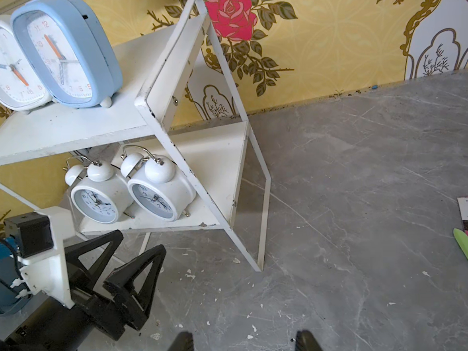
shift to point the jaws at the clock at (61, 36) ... 0.172 metres to the left, 0.097 metres up
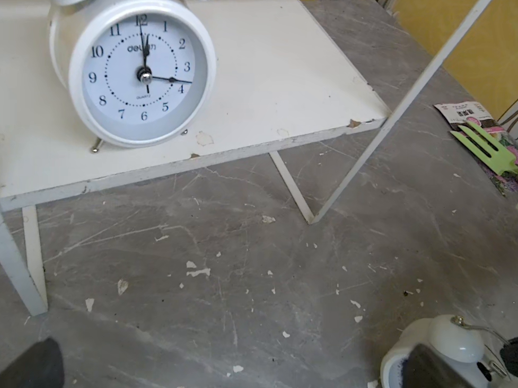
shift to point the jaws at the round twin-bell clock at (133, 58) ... 0.044 metres to the left, 0.052 metres up
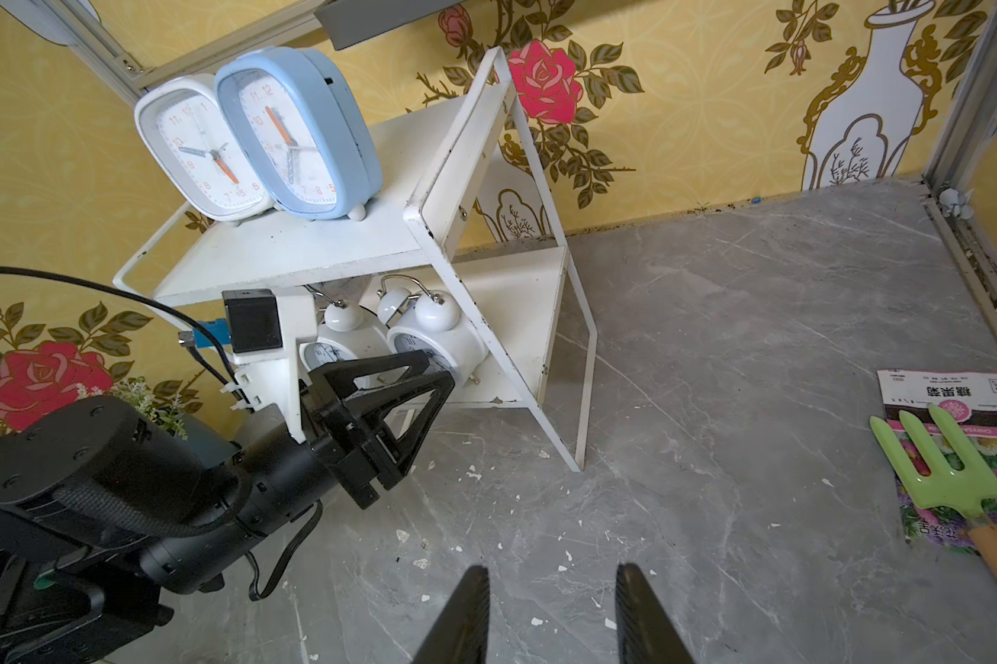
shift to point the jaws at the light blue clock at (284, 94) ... 0.163 metres to the left, 0.113 metres up
